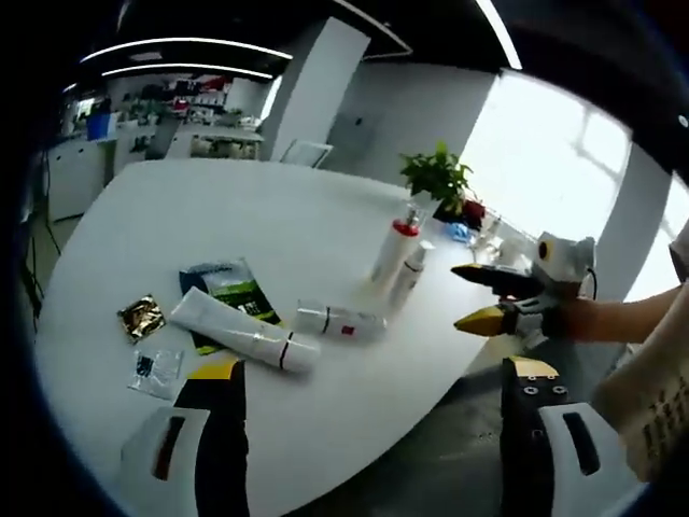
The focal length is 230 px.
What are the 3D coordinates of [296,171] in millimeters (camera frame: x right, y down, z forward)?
(-345, -453, 1013)

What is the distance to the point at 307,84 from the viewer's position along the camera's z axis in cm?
200.5

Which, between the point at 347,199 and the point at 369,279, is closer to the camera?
the point at 369,279

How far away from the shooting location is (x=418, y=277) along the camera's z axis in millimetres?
357

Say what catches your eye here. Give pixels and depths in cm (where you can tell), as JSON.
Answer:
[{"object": "gold packet", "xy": [142, 316]}, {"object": "green sachet", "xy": [231, 292], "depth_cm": 27.2}, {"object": "big white tube", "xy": [241, 330], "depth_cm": 21.1}, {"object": "small tube", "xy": [339, 320], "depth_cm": 28.1}, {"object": "tabletop", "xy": [269, 217], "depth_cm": 50.0}]

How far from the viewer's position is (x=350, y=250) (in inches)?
19.92

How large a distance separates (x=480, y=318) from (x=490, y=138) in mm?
2557

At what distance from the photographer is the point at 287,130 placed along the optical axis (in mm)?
2295

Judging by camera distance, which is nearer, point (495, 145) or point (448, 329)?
point (448, 329)

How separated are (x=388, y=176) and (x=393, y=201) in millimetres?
1913

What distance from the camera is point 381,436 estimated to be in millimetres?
186

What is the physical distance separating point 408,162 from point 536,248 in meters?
0.941

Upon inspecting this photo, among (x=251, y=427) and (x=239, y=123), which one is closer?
(x=251, y=427)

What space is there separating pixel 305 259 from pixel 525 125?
8.531ft

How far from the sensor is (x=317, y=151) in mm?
1296

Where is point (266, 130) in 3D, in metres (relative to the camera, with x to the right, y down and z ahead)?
(-1.311, -1.740, 2.385)

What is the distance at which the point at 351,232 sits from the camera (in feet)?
1.952

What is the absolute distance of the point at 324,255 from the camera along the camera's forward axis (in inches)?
17.52
